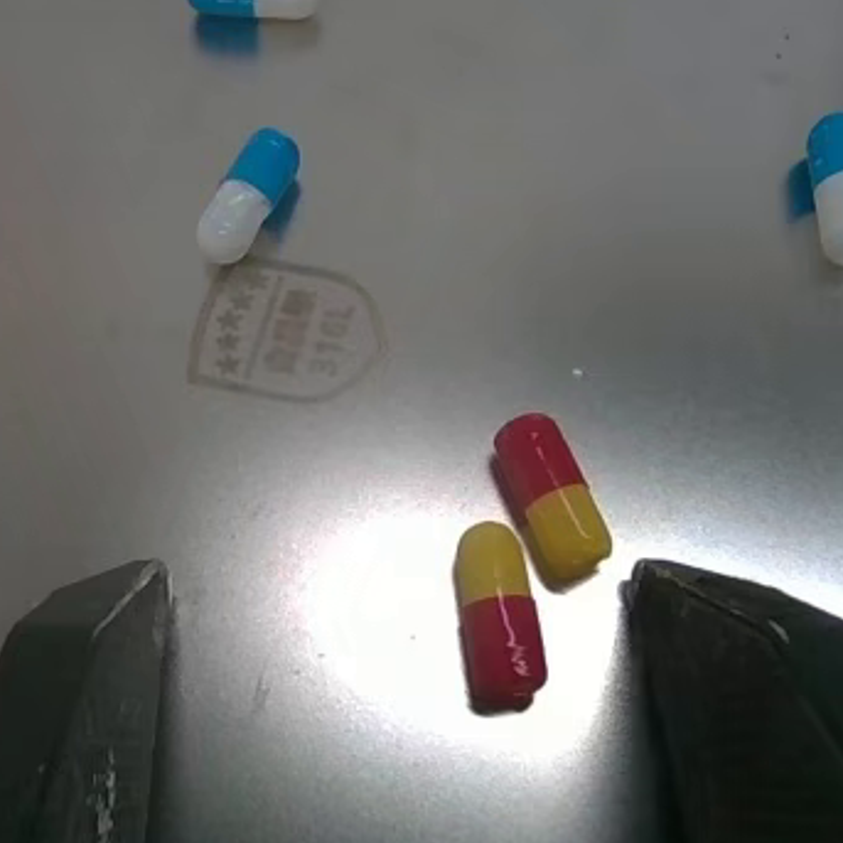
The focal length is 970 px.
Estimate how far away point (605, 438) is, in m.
0.114
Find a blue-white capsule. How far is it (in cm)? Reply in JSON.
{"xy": [264, 168], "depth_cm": 12.1}
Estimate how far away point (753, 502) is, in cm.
10.9
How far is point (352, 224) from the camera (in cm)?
12.9
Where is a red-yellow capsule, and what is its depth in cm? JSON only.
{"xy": [500, 627], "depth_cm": 9.8}
